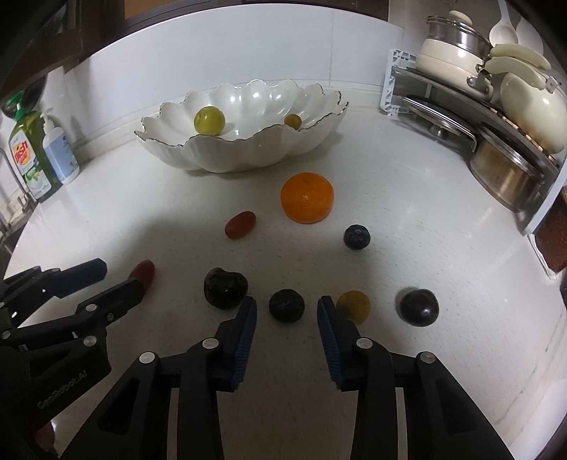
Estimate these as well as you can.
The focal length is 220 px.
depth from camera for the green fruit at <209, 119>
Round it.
26 cm.
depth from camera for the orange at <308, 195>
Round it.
17 cm.
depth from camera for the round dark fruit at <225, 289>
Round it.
13 cm.
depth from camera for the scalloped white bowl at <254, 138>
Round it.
17 cm.
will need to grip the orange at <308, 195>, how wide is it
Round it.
4 cm.
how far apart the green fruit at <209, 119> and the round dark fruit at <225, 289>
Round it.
26 cm.
